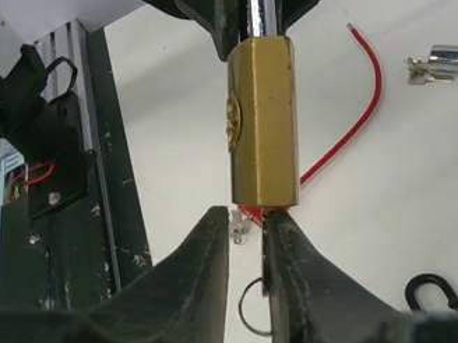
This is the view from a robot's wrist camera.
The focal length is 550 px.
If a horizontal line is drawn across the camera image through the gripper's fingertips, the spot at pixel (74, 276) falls below it.
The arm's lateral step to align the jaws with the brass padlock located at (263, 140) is 0.3 centimetres right.
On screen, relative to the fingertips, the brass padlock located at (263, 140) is higher.
